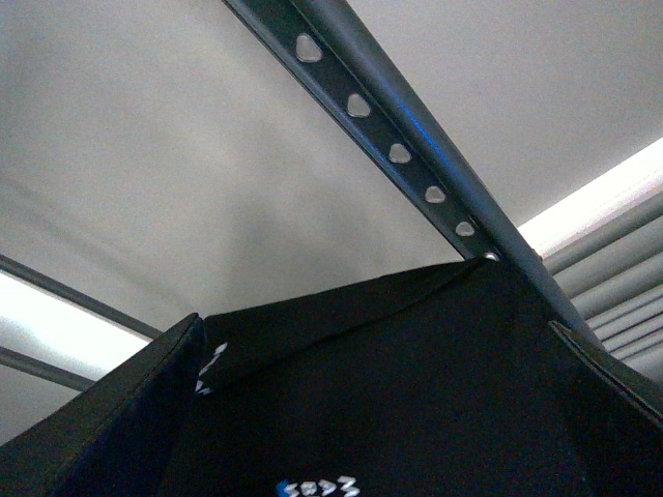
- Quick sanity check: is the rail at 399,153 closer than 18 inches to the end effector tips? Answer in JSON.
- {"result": true}
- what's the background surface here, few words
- plain, smooth pale grey surface
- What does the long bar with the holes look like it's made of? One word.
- Metal
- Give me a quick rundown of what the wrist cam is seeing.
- A dark metal bar with a row of holes runs diagonally across a plain pale grey surface. Black material fills the lower middle, with bits of white and blue marking on it, and dark gripper parts show at the bottom corners. There are bright strips at the left and right, with grey parallel bands on the right.
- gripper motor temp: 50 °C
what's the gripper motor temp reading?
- 50 °C
